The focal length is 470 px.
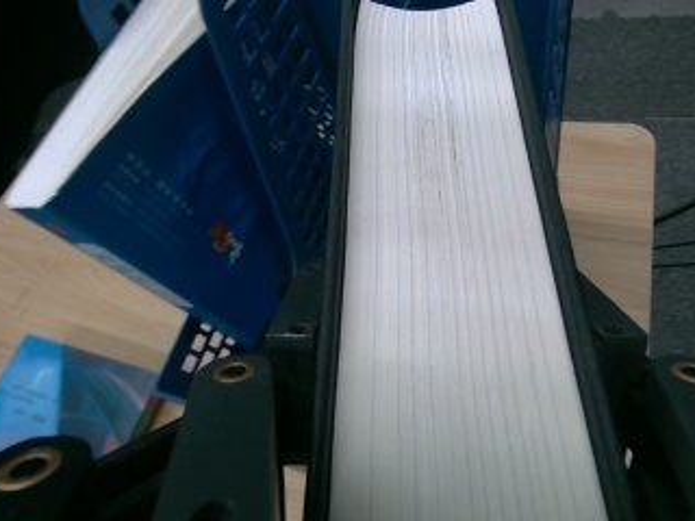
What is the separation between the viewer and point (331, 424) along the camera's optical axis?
0.222 feet

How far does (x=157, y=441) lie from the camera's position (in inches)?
2.74

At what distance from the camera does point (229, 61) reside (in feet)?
0.844

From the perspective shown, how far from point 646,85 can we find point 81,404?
4.468 ft

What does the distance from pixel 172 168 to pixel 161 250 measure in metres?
0.049

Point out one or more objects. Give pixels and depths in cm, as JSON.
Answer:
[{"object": "rack", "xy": [283, 98], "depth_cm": 30.5}]

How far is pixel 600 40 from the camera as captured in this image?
126.1cm

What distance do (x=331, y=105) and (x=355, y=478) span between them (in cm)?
33.0

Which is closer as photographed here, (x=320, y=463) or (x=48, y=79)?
(x=320, y=463)

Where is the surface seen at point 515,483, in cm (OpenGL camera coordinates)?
(2.3, -3.0, -6.1)

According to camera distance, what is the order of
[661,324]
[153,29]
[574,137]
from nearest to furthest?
1. [153,29]
2. [574,137]
3. [661,324]

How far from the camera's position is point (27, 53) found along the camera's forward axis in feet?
5.193

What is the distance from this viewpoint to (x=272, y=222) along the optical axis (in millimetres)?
369

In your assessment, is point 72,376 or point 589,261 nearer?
point 589,261

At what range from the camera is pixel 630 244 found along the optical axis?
37.1 centimetres

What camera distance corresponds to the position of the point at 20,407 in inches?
17.99

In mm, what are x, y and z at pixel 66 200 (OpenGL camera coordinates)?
(-132, 28, -236)

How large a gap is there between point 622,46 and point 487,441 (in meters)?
1.511
